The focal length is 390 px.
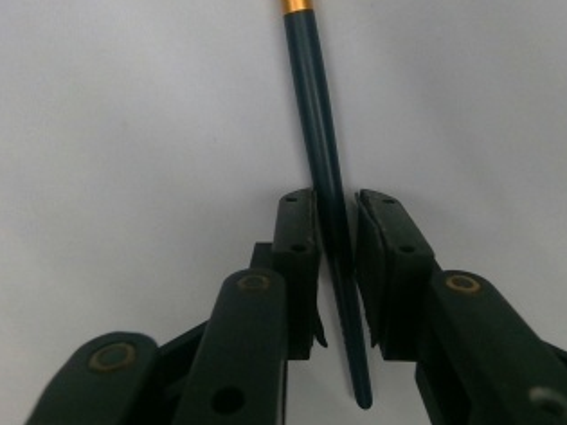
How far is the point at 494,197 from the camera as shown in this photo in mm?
105

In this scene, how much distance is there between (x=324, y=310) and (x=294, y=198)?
0.111ft

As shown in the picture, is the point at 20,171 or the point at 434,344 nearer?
the point at 434,344

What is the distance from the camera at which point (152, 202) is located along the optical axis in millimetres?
109

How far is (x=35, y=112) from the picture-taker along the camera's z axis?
4.14 inches

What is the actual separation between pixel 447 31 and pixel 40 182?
4.49 inches

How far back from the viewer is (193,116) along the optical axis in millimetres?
104

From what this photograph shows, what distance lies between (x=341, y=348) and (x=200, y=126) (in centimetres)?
7.6

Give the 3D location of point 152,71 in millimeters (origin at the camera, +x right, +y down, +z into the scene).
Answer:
(-33, -36, 101)

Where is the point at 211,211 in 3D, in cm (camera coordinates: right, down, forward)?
(-2.0, 0.0, 10.9)

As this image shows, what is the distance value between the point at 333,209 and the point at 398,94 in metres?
0.036

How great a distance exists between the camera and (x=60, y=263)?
115 mm

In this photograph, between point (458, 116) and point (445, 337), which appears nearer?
point (445, 337)

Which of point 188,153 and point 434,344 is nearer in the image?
point 434,344

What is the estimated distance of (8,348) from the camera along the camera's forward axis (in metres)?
0.122

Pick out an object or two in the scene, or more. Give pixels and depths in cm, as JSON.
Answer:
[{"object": "handle", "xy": [312, 107], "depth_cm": 9.6}]

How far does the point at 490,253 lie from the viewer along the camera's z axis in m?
0.108

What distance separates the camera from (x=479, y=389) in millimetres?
49
